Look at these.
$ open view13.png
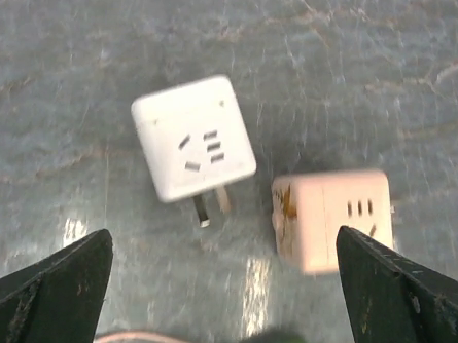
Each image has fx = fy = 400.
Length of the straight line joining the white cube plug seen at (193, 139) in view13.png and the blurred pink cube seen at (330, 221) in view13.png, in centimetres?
8.9

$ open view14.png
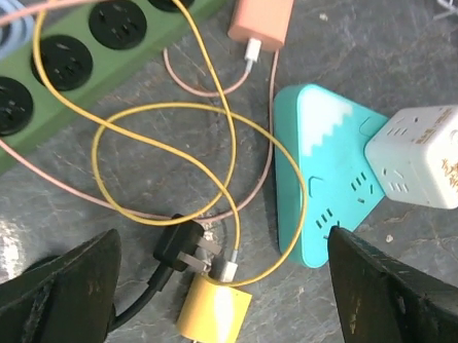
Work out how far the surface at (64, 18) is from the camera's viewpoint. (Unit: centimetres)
25.8

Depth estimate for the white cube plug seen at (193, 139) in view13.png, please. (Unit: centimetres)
21.7

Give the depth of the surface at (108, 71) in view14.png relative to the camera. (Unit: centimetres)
26.0

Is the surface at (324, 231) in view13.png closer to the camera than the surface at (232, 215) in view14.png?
yes

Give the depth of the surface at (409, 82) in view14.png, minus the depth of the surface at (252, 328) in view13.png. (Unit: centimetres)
10.4

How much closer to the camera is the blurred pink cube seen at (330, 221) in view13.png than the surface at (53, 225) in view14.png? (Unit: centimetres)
4.3

